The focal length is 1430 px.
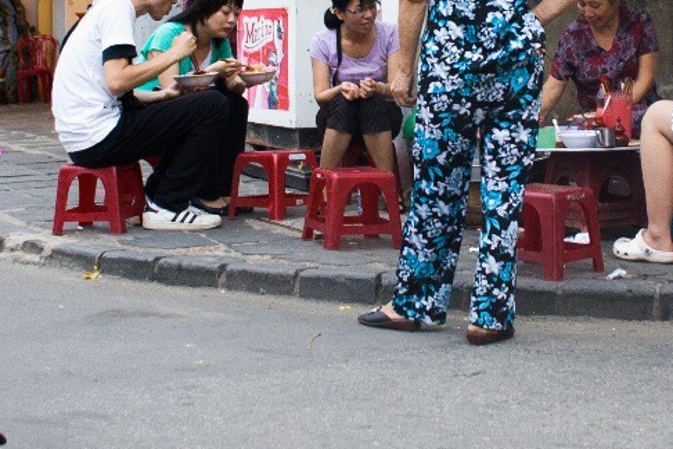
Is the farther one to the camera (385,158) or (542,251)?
(385,158)

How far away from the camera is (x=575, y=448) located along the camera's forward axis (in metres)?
4.27

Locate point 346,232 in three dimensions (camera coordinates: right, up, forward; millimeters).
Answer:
(55, -39, 7532)

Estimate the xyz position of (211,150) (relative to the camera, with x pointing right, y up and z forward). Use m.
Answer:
(-0.71, 0.42, 8.14)

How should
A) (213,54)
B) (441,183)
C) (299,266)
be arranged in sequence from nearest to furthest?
(441,183) → (299,266) → (213,54)

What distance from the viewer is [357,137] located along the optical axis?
806cm

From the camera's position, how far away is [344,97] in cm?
792

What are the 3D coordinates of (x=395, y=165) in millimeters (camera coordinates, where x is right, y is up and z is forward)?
(335, 335, 8145)

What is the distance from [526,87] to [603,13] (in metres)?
2.42

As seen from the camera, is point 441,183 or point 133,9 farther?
point 133,9

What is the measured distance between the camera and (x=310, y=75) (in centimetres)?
938

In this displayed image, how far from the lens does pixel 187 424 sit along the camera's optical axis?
453cm

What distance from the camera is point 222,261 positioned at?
23.1 feet

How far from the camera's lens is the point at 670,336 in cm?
593

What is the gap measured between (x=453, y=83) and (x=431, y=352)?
1037mm

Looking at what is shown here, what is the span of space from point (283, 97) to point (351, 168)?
6.20 feet

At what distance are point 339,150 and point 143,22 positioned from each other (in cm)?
471

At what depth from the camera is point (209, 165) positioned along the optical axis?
26.9 ft

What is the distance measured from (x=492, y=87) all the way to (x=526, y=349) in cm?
102

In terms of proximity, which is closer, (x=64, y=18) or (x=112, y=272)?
(x=112, y=272)

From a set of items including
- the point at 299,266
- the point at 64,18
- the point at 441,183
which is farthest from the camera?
the point at 64,18

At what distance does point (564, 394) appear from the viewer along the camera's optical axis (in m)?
4.90

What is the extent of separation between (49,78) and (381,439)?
13673 millimetres
